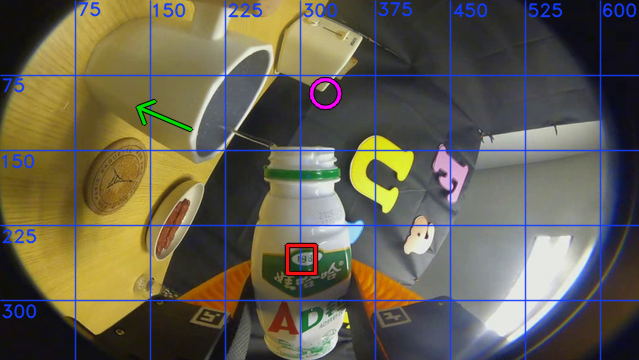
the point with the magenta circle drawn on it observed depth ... 751 millimetres
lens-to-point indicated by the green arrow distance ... 59 millimetres
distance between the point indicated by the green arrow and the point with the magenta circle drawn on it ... 781 millimetres
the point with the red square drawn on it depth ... 93 millimetres
